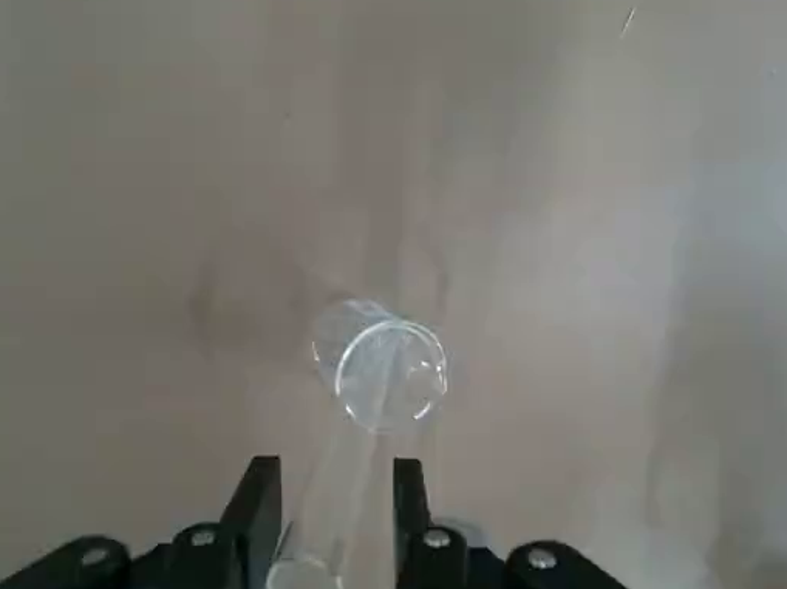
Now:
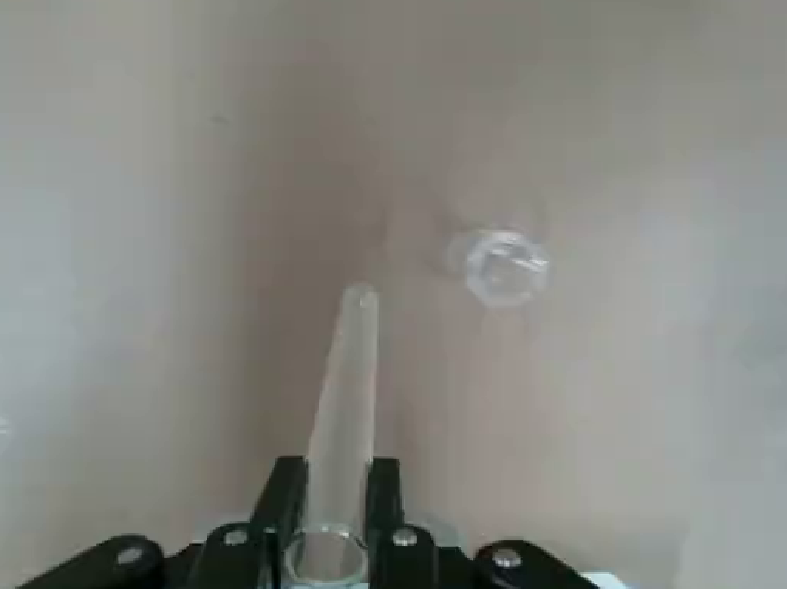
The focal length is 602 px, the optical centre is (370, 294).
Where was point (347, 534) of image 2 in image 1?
moved
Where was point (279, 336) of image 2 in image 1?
[29, 474]
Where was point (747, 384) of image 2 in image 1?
[697, 467]
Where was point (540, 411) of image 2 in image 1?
hidden
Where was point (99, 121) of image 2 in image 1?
out of view
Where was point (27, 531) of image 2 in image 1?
out of view
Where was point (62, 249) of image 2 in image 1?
out of view
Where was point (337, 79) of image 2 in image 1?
[105, 56]
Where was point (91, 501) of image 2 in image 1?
out of view
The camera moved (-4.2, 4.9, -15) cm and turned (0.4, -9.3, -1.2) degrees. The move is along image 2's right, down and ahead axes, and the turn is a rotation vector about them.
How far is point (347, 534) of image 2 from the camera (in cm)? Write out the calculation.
In image 1: it moved, so can't triangulate
Estimated depth ≈ 14.4 cm
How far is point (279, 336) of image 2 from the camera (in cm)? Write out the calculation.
In image 1: (29, 474)
Lens distortion: small
Corrected for the turn = (29, 474) rotated by (-0.4, 9.3, 1.2) degrees = (144, 460)
Shift in x = 144 - 279 = -135 px
Pixels from centre = 144 - 370 = -226 px
Depth = (focal length · move right - pixels from centre · move ahead) / shift = (602 · (-4.2) - (-226) · (-15)) / (-135) = (-2528.4 - 3390) / (-135) = -5918.4 / (-135) = 43.8 cm
